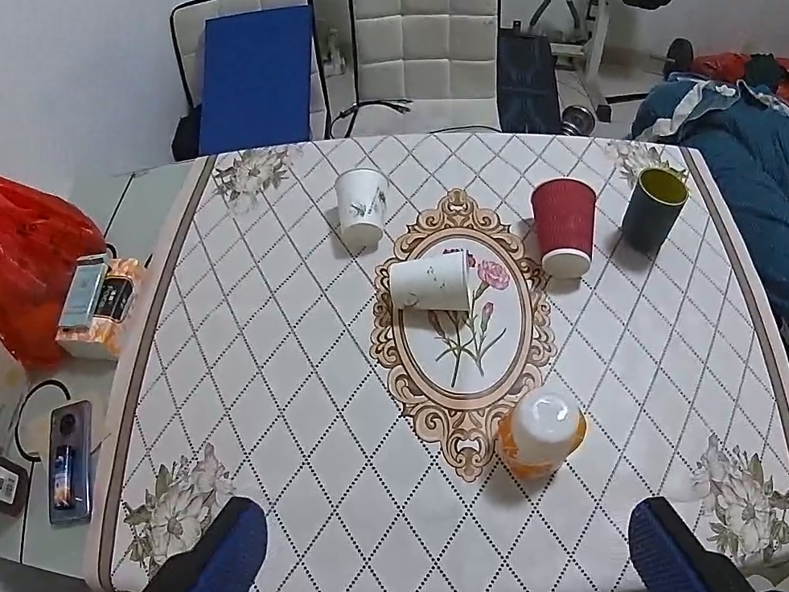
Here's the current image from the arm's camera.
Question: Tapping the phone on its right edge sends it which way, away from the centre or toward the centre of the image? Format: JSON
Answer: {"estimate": "away from the centre"}

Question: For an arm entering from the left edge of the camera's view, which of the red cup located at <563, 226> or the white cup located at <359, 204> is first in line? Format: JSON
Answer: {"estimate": "the white cup"}

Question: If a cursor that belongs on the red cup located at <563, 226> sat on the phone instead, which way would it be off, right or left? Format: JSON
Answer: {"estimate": "left"}

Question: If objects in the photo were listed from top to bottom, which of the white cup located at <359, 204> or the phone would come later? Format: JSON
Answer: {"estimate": "the phone"}

